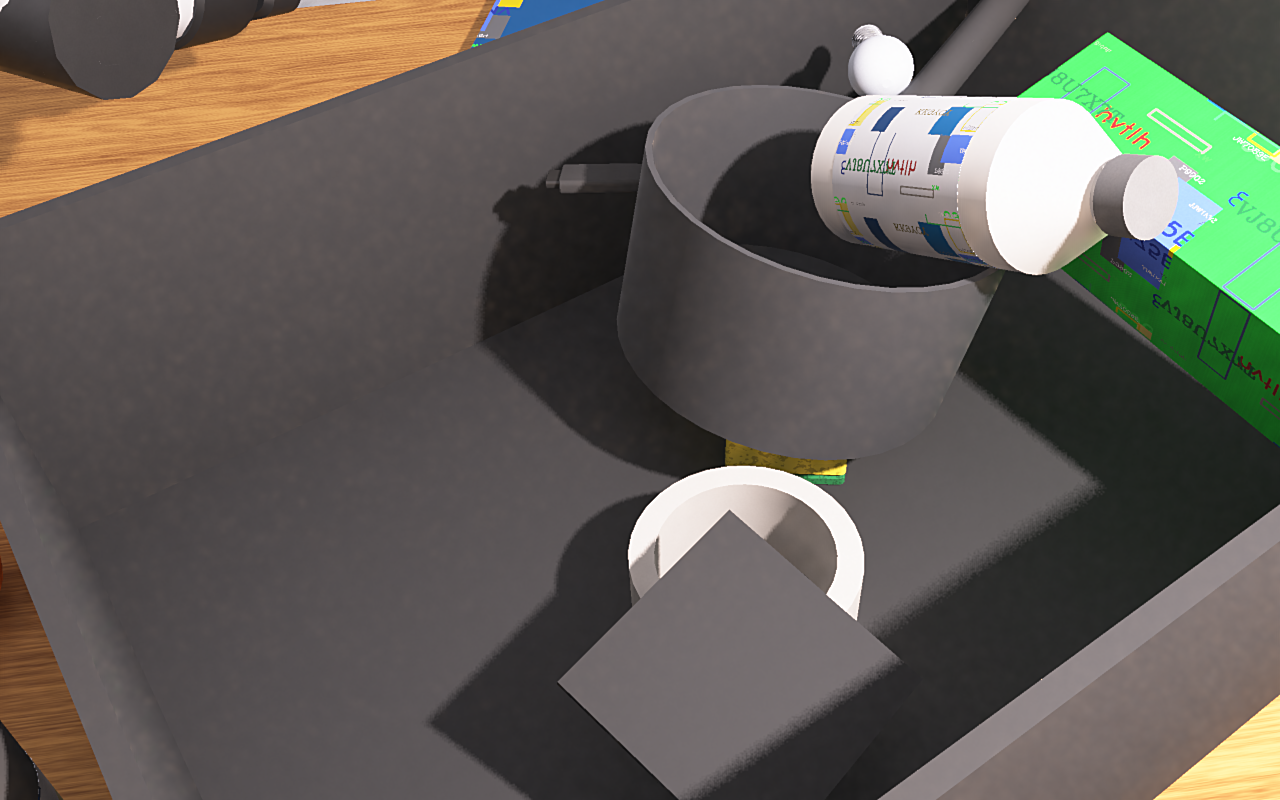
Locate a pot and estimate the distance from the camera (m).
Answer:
(775, 321), 0.492 m

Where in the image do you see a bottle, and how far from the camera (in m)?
(984,180), 0.456 m

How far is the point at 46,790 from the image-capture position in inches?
14.87

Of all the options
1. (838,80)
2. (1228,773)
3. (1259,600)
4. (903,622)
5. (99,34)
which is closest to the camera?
(1259,600)

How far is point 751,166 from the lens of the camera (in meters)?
0.623

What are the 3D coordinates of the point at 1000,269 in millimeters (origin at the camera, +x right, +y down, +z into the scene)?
(150, -54, 507)

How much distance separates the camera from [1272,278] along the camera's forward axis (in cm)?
46.9

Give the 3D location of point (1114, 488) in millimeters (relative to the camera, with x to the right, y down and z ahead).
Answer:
(228, 42, 583)

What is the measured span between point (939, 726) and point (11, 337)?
1.381ft

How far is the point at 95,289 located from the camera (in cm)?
52.4

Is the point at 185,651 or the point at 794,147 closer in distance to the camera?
the point at 185,651

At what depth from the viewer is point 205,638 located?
0.543m

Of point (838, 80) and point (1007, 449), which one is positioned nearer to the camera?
point (1007, 449)

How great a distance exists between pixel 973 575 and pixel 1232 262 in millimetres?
173

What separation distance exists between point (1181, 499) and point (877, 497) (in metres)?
0.143

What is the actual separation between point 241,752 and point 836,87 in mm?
490

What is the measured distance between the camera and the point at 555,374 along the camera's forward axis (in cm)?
65.5

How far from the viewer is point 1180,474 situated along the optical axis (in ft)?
1.926

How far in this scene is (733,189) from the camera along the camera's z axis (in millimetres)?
630
